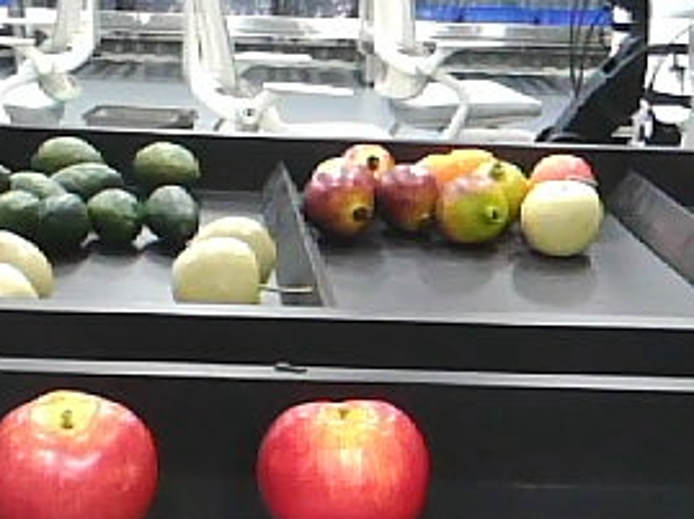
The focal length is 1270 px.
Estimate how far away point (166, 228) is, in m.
1.32
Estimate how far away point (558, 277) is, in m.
1.27
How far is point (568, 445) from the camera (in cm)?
82.8
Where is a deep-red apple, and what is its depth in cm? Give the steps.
Location: (339, 463)
Edges: (259, 481), (426, 481)
Size in the image = 426 − 259 = 167 px
Actual size ≈ 9.5 cm
Depth = focal length × actual size / size in the image = 1270 × 9.5 / 167 = 72.2 cm
